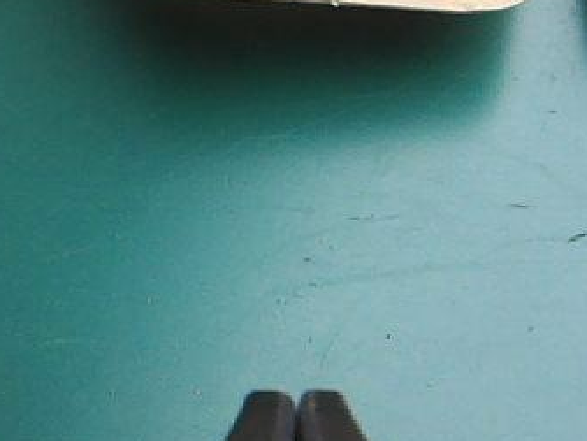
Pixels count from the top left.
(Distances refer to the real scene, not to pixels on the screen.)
From the spot at column 141, row 322 to the spot at column 148, row 431 it is 3.2 cm.
As the crow flies, the spot at column 369, row 376 to the spot at column 473, row 41 is 11.5 cm.
Comparing how far the spot at column 148, row 431 and the spot at column 104, row 62 are from the camera, the nearer is the spot at column 148, row 431.
The spot at column 217, row 50 and the spot at column 338, row 60 sit about 4.0 cm from each other.
Along the camera's viewing axis, the spot at column 141, row 322 is 25.5 cm out.
Seen from the camera, the spot at column 369, row 376 lies at a depth of 24.5 cm.
The image puts the spot at column 217, row 50 at a depth of 28.7 cm.
